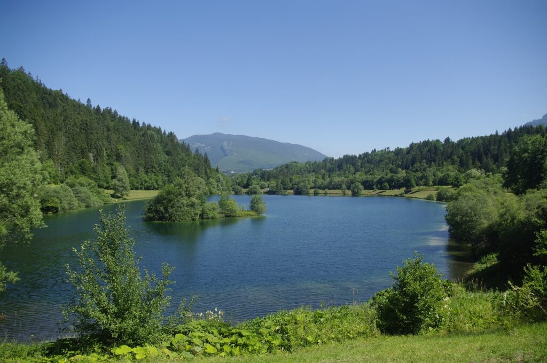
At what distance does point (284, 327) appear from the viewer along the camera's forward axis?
44.4ft

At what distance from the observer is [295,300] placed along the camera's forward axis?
84.6 ft

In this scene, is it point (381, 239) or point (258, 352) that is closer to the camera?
point (258, 352)

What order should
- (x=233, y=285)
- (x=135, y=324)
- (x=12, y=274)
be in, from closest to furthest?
(x=135, y=324) < (x=12, y=274) < (x=233, y=285)

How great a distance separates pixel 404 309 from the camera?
44.0 ft

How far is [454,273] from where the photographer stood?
32188 millimetres

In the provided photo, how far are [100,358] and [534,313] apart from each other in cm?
1511

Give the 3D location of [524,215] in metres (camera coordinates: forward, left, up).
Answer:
(28.47, -21.24, -2.92)

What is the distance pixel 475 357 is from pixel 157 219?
236ft

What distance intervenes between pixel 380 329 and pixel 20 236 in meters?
25.8

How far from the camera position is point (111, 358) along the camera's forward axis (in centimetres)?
1079

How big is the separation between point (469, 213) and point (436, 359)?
38253 mm

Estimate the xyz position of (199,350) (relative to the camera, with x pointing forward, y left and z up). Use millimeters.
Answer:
(11836, 2605, -5971)

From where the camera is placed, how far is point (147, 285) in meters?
12.3

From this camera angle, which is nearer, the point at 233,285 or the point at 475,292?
the point at 475,292

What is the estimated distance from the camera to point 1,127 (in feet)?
62.5

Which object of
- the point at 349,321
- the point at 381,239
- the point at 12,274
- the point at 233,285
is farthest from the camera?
the point at 381,239

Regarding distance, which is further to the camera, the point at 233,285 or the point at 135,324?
the point at 233,285

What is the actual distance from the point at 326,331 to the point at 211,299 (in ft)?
48.8

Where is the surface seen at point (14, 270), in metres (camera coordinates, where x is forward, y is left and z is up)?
(32.22, 24.85, -8.57)

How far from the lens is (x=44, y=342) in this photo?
45.8ft

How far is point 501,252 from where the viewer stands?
26.8 m

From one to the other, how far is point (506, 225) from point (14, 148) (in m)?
39.6
